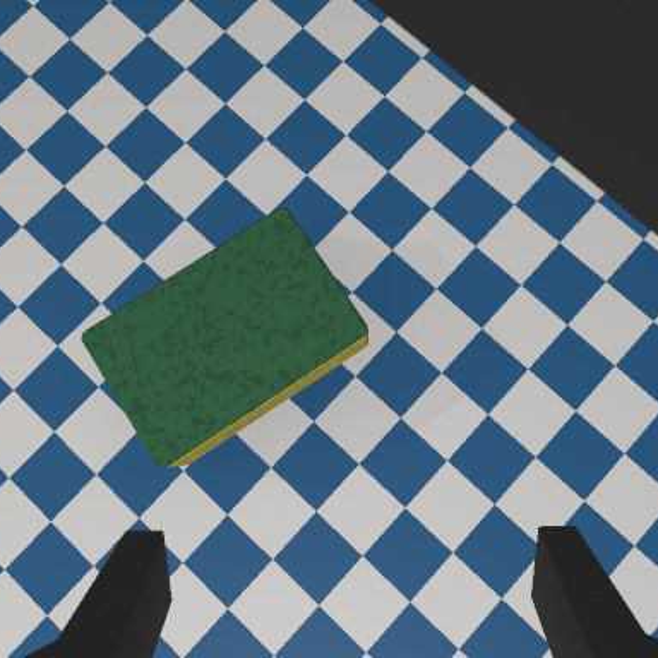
Operator: gap between jaw tips and the sponge (inches)?
Robot: It measures 7.8 inches.
Operator: Looking at this frame, how far are the fingertips from pixel (83, 362) (inches)?
Robot: Something like 10.4 inches.
Operator: Robot self-check: advance 18 inches in gripper direction; still short of pixel (466, 430)?
Robot: No.
Operator: I need to center on pixel (466, 430). Shift left or right?
Robot: Right!
Operator: How big is the sideways gap from the hand to pixel (513, 285), and which way (inches)?
Robot: It's 3.2 inches to the right.
Operator: how far ahead of the gripper tips is pixel (513, 285) along its axis
Answer in inches.
Robot: Roughly 9.2 inches.
